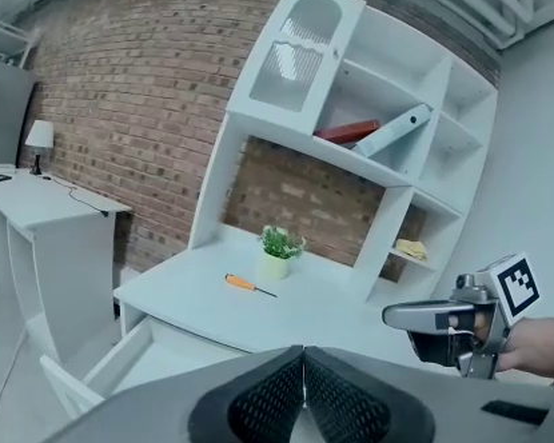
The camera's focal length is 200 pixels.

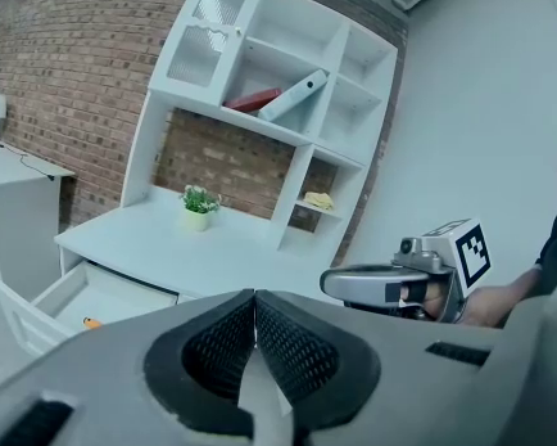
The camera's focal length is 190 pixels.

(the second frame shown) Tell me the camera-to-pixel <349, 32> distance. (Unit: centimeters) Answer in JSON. {"estimate_cm": 66.2}
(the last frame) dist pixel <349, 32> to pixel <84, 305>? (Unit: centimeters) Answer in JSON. {"estimate_cm": 153.7}
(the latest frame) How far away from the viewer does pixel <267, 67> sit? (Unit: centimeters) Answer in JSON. {"estimate_cm": 75.9}
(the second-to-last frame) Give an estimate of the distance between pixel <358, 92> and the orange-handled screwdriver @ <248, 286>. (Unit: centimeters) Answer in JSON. {"estimate_cm": 88.2}
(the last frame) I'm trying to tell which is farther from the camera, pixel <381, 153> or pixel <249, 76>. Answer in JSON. {"estimate": "pixel <381, 153>"}
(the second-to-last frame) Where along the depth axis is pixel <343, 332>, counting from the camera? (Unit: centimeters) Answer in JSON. {"estimate_cm": 49.8}
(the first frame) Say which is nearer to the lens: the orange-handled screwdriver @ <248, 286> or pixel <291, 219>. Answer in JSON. {"estimate": "orange-handled screwdriver @ <248, 286>"}
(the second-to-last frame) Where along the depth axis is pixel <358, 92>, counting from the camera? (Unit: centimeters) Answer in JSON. {"estimate_cm": 76.0}
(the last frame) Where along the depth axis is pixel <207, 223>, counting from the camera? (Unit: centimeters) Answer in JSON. {"estimate_cm": 82.4}
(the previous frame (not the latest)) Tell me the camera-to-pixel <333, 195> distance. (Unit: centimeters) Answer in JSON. {"estimate_cm": 96.8}
